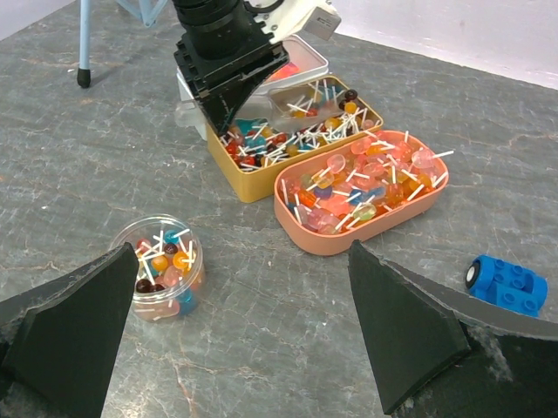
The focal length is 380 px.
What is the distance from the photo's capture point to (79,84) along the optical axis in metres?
0.549

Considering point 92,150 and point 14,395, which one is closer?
point 14,395

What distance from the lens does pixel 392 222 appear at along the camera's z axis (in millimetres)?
404

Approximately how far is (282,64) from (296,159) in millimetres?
99

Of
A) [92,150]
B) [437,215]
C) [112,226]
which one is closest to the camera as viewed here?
[112,226]

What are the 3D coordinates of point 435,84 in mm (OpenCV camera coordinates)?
(237, -190, 597)

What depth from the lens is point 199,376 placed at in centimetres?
31.4

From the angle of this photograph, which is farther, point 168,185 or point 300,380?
point 168,185

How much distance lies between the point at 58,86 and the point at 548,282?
0.681m

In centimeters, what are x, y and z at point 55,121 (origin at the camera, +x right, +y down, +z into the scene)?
(-31.7, -12.4, 50.5)

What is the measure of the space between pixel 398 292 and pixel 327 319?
263 millimetres

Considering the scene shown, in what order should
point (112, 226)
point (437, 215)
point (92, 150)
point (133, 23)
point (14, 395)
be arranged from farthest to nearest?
1. point (133, 23)
2. point (92, 150)
3. point (437, 215)
4. point (112, 226)
5. point (14, 395)

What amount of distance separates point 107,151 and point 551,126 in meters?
0.600

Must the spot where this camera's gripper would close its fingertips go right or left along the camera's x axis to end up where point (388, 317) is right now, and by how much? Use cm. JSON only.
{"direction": "right", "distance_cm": 4.7}

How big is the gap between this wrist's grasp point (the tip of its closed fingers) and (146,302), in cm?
19.4

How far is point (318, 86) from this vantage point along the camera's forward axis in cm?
50.6

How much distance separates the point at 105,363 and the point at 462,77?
657 millimetres

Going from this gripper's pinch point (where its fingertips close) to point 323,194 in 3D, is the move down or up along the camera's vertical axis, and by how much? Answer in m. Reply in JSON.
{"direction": "up", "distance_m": 0.033}

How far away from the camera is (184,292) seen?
31.9cm

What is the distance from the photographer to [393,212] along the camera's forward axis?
384mm

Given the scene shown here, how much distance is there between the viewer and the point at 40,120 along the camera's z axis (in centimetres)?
50.4

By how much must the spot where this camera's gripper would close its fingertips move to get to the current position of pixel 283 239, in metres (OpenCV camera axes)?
(0.019, 0.016, 0.256)

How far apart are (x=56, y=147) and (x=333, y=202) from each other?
14.39 inches

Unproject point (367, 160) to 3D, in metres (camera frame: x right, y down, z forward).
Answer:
(0.101, -0.056, 0.447)

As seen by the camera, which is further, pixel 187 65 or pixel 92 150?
pixel 92 150

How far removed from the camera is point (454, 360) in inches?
3.05

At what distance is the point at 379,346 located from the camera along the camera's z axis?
0.119 meters
